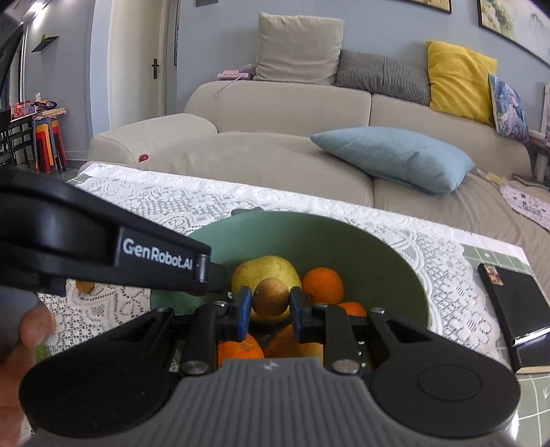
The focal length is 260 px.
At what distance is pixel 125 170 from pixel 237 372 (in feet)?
2.40

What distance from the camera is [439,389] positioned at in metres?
0.04

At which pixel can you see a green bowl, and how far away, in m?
[361,248], 0.231 m

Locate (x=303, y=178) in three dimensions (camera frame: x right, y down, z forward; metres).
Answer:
(0.077, -0.125, 0.602)

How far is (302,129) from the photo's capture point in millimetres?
1129

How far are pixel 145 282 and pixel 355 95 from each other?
1265 millimetres

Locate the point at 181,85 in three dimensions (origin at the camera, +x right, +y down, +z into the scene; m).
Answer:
(-0.596, -0.970, 1.439)

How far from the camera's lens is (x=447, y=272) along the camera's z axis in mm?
309

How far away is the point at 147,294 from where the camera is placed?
0.26m

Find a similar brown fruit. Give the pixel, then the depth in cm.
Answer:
[270,303], 13.9 cm

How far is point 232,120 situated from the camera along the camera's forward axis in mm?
1218

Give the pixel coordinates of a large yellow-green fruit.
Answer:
(264, 271)

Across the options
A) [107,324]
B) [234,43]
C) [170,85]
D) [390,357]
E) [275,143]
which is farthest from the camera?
[170,85]

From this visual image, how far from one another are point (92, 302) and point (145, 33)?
305.5cm

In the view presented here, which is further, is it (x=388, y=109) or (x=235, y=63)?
(x=235, y=63)

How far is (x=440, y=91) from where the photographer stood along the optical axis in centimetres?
90.3

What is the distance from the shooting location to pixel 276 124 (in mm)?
1158

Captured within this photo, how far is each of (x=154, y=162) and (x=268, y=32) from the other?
950 mm

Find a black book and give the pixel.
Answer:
[516, 309]

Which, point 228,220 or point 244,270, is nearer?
point 244,270

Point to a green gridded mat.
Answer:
(495, 258)

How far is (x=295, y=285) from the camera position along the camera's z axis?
214 mm
